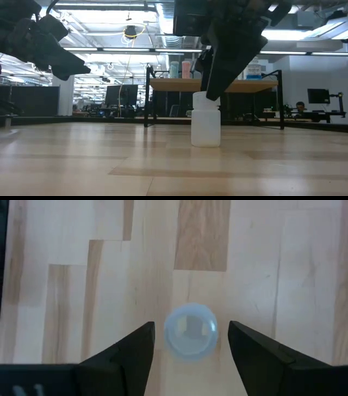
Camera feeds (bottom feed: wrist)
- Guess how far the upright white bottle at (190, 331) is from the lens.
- 3.8 inches
